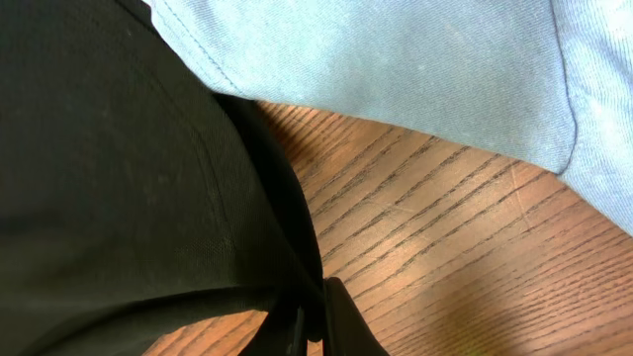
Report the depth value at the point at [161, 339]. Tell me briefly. The camera sees the point at [161, 339] at a depth of 21.3 centimetres.
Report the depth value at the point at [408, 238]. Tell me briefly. The camera sees the point at [408, 238] at a depth of 15.6 centimetres.
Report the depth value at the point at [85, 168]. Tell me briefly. The camera sees the point at [85, 168] at a depth of 16.1 centimetres.
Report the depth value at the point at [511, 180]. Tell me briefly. The camera sees the point at [511, 180] at a depth of 13.8 centimetres.
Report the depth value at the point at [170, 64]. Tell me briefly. The camera sees the point at [170, 64] at a depth of 13.5 centimetres.
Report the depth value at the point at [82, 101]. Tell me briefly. The camera sees the point at [82, 101] at a depth of 14.9 centimetres.
